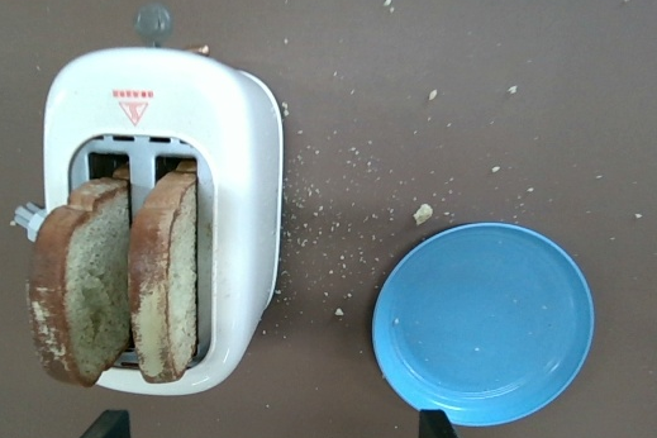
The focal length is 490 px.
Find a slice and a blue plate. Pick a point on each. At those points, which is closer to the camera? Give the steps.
Slice: at (79, 274), depth ≈ 24.9 cm
Blue plate: at (484, 318), depth ≈ 46.0 cm
Depths: 24.9 < 46.0
Answer: slice
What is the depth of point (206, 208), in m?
0.29
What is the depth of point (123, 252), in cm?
29.9
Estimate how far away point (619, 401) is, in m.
0.48
